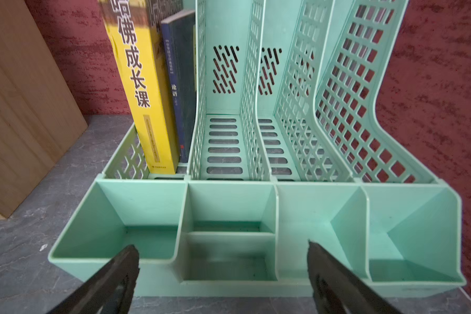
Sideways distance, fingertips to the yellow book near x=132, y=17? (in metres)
Left by 0.077 metres
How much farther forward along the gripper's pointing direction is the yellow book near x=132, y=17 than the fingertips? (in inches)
4.8 inches
